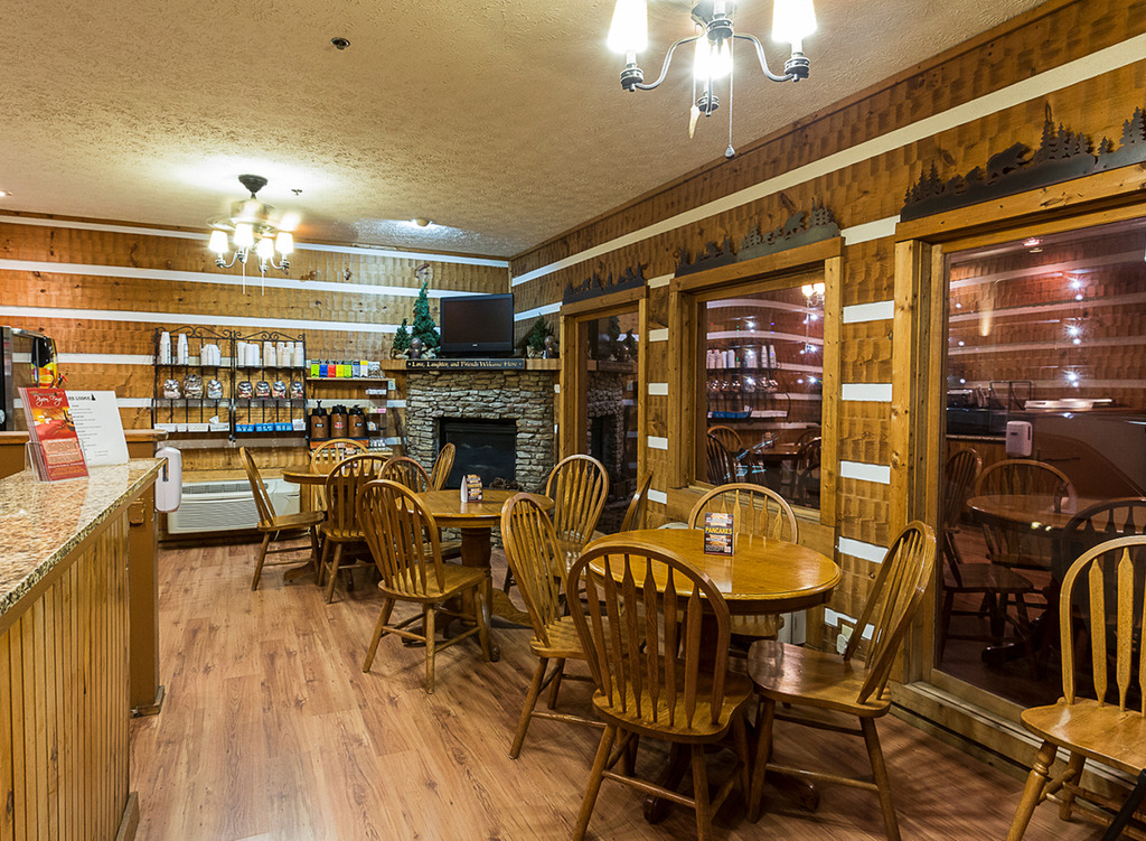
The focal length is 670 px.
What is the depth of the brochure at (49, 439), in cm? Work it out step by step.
Opposite edges: (42, 387), (63, 479)
Real span ~ 26.9 cm
Span in the image = sqrt((63 - 42)**2 + (479 - 387)**2) = 94 px
Distance from the camera = focal length * real span / span in the image = 670 * 26.9 / 94 = 191.7 cm
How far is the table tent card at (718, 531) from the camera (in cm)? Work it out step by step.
Opposite edges: (718, 512), (718, 554)
Real span ~ 16.1 cm
Span in the image = 554 - 512 = 42 px
Distance from the camera = focal length * real span / span in the image = 670 * 16.1 / 42 = 256.8 cm
